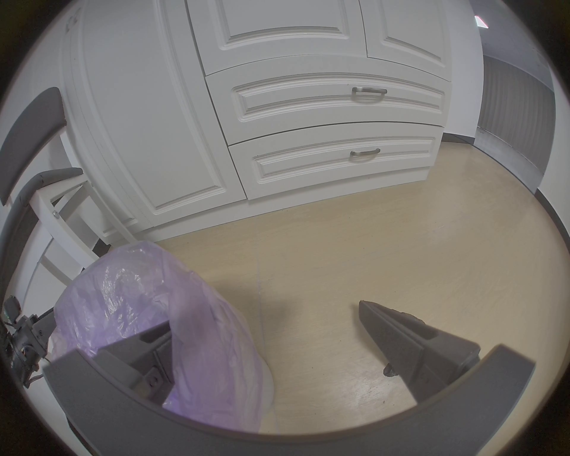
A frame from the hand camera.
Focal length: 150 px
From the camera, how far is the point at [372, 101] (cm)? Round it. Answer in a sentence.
The estimated depth of the point at [372, 101] from the camera is 30 cm.

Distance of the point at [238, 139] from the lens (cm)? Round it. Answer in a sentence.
The point at [238, 139] has a depth from the camera of 35 cm.

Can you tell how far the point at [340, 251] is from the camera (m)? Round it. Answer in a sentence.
The distance from the camera to the point at [340, 251] is 0.40 m.

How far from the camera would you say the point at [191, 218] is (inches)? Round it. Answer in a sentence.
The estimated depth of the point at [191, 218] from the camera is 20 in.

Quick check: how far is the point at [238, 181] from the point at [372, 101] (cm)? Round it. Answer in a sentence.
The segment joining the point at [238, 181] and the point at [372, 101] has a length of 45 cm.

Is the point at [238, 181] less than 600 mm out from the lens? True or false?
true

